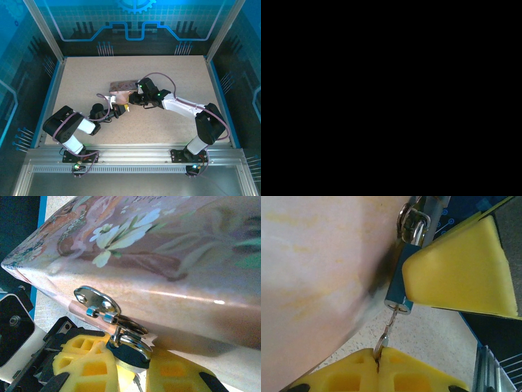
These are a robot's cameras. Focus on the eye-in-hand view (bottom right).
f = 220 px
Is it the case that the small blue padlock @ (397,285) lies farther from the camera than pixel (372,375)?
yes
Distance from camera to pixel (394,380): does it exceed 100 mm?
no
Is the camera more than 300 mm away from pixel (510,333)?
yes
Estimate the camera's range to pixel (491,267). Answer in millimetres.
Close to 73 mm.
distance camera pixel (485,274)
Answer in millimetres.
I'd estimate 74 mm.
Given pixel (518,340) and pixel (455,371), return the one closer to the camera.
I'd say pixel (455,371).
